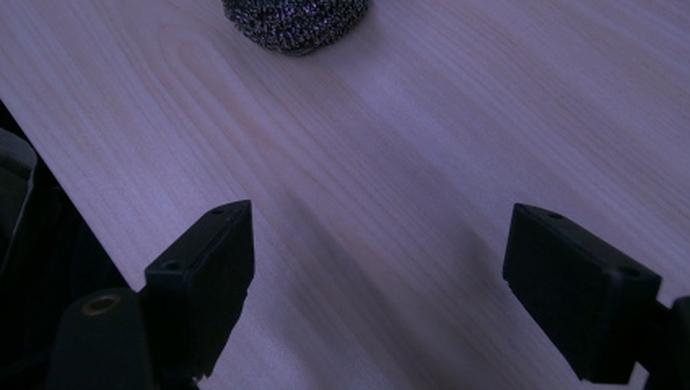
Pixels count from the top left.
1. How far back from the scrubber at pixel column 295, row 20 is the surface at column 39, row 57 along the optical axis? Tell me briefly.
by 3.1 cm
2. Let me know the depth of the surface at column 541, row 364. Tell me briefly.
Around 10.8 cm.
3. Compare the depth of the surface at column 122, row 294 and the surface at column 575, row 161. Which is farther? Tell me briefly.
The surface at column 575, row 161 is the farther one.
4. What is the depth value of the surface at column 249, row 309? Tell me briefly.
I'd estimate 12.0 cm.
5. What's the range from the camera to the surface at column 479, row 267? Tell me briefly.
11.5 cm or so.
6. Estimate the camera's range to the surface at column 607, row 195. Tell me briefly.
Estimated at 11.6 cm.
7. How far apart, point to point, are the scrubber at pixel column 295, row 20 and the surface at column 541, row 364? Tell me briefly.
It's about 13.6 cm.
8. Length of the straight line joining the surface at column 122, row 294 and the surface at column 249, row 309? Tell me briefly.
Looks like 6.2 cm.
